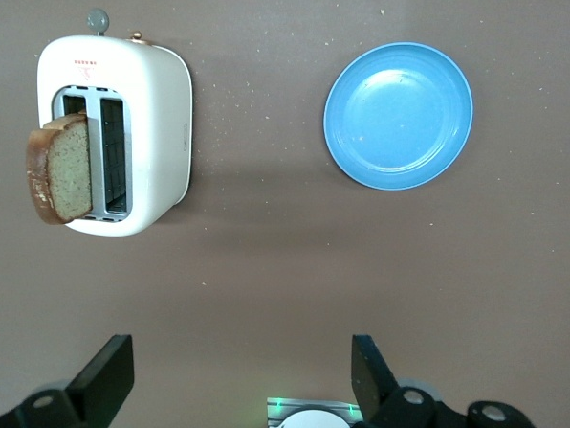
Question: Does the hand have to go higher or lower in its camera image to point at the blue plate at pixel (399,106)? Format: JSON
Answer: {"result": "up"}

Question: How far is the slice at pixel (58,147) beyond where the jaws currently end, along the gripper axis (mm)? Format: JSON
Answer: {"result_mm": 199}

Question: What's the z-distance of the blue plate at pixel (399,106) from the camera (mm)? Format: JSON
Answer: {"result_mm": 513}

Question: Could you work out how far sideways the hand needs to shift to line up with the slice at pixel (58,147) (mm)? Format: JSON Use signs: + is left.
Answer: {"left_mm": 191}

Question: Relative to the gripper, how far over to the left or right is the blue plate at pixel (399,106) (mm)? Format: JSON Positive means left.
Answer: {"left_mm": -193}

